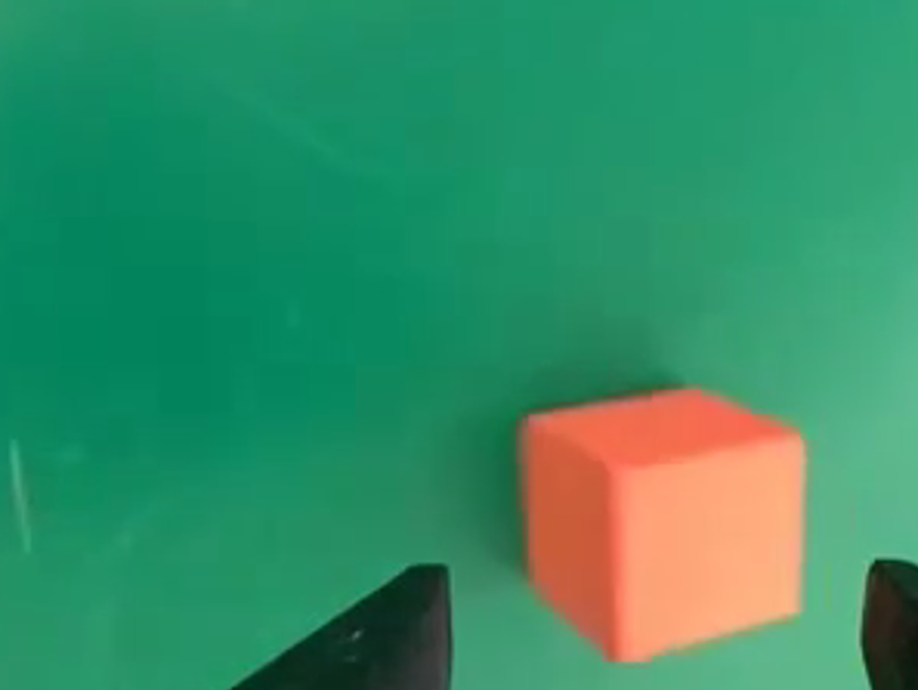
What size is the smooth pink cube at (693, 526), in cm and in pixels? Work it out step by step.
Actual size ≈ 4.3 cm
Edge pixels: (527, 526), (805, 526)
Apparent size = 805 − 527 = 278 px
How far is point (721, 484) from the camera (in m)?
0.138
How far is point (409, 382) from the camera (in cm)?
14.7
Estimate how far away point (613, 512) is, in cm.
13.3
